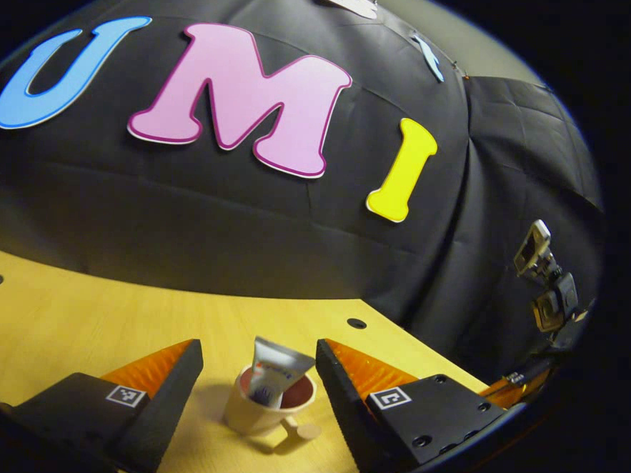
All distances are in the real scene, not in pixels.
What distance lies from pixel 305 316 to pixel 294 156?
0.385m

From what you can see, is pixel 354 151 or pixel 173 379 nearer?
pixel 173 379

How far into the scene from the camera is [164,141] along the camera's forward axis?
0.282m

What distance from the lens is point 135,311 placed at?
285mm

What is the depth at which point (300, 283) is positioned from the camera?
0.537m

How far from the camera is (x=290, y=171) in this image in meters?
0.413

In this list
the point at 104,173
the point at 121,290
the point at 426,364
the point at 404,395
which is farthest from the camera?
the point at 426,364

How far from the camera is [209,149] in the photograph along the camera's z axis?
33.0 cm

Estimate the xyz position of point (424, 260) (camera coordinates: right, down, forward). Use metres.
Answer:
(0.391, 0.089, 0.742)

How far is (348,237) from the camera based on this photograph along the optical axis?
545 millimetres

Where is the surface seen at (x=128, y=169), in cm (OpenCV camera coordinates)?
(-30.3, -13.5, 27.2)

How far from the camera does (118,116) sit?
21.9 centimetres

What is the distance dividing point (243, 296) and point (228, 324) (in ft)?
0.401

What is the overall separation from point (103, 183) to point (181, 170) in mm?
150

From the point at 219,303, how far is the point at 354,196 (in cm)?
39.4

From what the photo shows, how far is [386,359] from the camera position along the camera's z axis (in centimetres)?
39.5

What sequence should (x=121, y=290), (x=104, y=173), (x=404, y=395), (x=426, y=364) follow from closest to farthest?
1. (x=404, y=395)
2. (x=104, y=173)
3. (x=121, y=290)
4. (x=426, y=364)

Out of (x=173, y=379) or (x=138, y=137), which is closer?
(x=173, y=379)

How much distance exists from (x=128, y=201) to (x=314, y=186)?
355 millimetres

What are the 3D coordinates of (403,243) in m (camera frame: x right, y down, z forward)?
(0.264, 0.020, 0.647)

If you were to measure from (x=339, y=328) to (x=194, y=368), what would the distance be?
0.420 meters

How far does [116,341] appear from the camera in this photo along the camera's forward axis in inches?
7.89

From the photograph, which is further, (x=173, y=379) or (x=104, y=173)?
(x=104, y=173)
